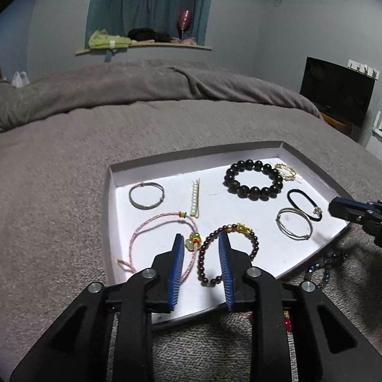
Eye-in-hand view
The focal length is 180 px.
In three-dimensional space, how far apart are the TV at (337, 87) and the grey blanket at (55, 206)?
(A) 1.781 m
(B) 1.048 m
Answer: (A) 1.781 m
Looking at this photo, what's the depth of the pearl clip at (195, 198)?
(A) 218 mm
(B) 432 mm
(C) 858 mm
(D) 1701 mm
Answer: (A) 218 mm
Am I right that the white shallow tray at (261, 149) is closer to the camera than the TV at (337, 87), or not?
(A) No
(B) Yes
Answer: (B) Yes
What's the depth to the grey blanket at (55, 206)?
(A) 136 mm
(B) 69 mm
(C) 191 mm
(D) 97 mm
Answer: (C) 191 mm
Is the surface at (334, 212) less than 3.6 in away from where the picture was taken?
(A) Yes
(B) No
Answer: (B) No
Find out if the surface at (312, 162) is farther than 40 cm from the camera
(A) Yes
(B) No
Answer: (B) No
